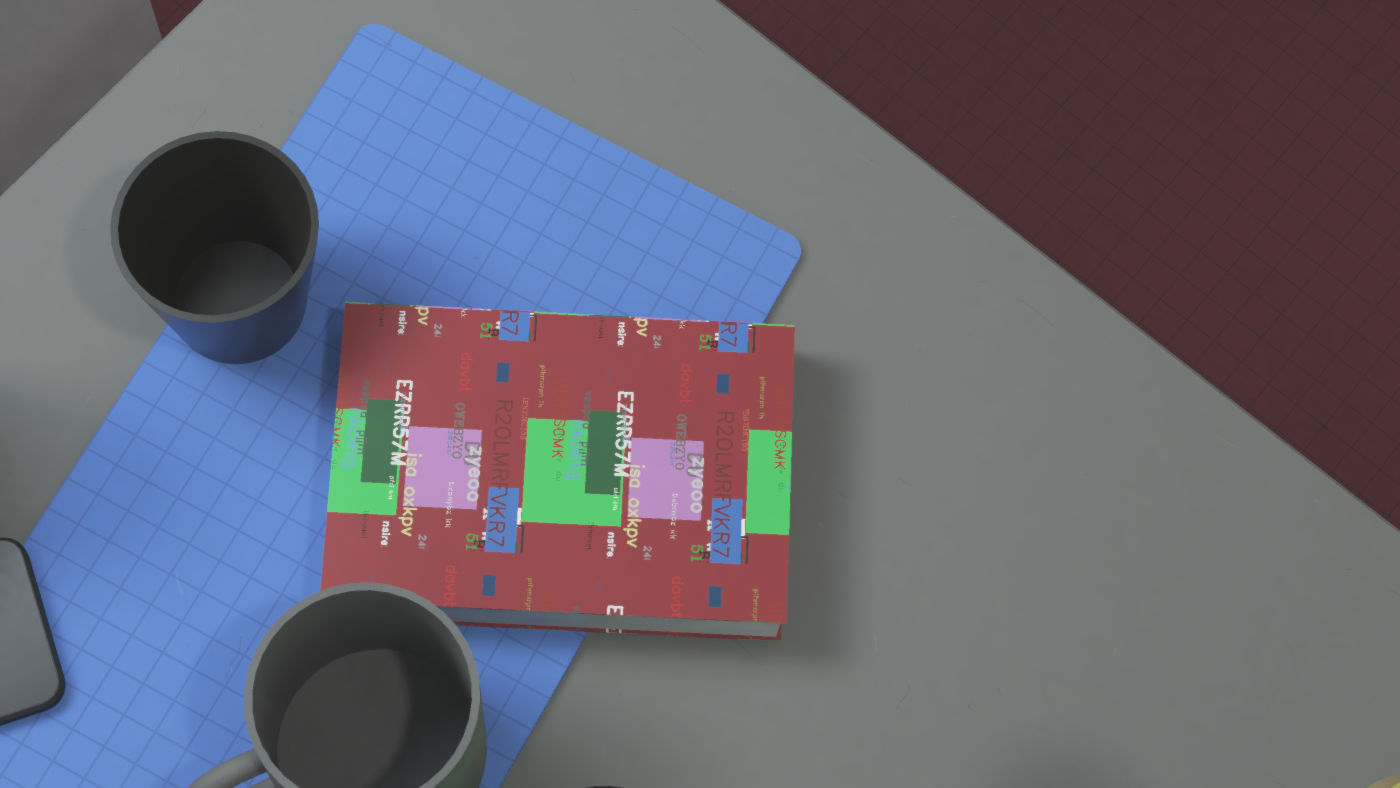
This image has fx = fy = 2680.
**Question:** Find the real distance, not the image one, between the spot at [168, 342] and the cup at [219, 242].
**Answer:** Straight line: 48 millimeters.

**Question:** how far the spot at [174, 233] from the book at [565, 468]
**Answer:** Straight line: 190 millimeters.

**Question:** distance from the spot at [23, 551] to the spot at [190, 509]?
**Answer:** Close to 68 millimeters.

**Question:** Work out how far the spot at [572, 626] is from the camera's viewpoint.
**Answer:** Approximately 1089 millimeters.

